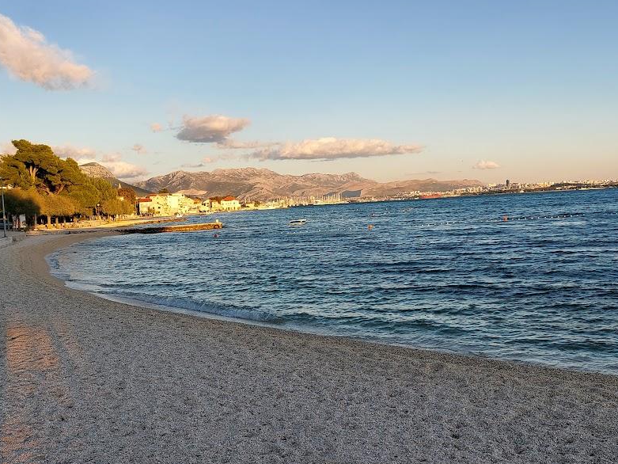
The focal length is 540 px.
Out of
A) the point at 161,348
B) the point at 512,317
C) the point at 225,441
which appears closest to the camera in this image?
the point at 225,441

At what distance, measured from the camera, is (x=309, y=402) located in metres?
8.60

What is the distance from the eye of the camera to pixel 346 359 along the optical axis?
11565 mm

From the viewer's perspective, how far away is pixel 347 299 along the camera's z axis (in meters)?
21.2

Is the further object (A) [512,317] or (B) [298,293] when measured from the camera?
(B) [298,293]

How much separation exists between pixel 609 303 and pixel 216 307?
13.8 m

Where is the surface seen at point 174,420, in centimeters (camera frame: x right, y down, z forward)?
(-192, 268, 777)

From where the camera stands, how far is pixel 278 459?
254 inches

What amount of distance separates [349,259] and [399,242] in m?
13.2

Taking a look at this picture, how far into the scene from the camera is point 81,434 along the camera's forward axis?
7.25 meters

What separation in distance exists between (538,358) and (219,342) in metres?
7.41

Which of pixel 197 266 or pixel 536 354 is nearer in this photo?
pixel 536 354

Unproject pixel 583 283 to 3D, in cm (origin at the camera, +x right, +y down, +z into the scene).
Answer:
(1155, 217, 2286)

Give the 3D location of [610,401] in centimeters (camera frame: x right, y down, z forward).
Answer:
(479, 268, 871)

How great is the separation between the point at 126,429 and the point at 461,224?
7028 centimetres

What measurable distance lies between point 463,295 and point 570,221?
177 ft

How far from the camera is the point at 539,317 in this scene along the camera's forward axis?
16.7 meters

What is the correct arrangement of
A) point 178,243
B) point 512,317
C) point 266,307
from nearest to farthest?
1. point 512,317
2. point 266,307
3. point 178,243

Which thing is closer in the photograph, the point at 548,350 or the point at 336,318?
the point at 548,350

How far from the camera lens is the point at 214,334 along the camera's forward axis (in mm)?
14246

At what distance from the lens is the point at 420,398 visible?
884 cm

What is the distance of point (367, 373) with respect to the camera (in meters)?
10.4

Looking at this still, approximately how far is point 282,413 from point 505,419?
3.22m
